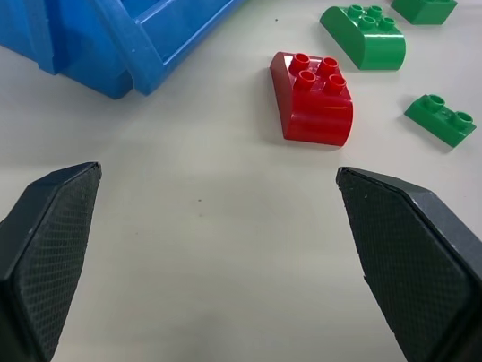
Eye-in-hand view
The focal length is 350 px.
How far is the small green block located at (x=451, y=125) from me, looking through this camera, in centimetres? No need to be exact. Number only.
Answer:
19
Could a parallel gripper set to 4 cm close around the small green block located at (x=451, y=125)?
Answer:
yes
